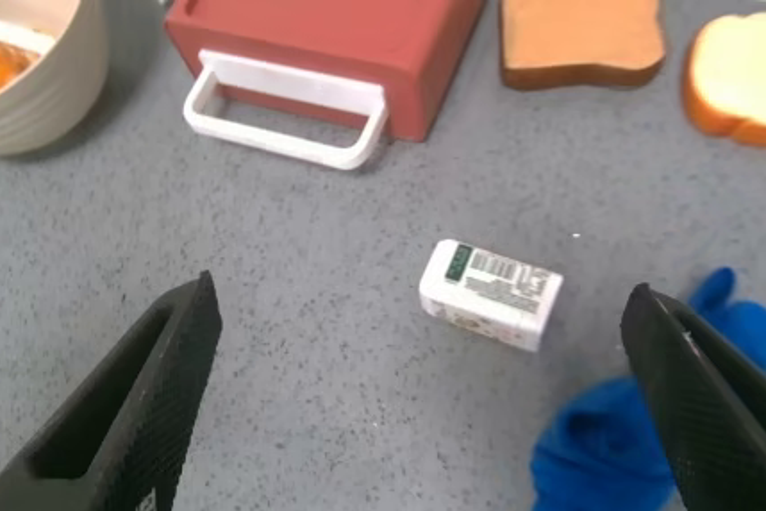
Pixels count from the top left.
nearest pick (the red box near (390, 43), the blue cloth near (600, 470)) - the blue cloth
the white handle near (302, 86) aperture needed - 6 centimetres
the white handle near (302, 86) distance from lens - 42 centimetres
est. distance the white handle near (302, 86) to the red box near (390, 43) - 8 centimetres
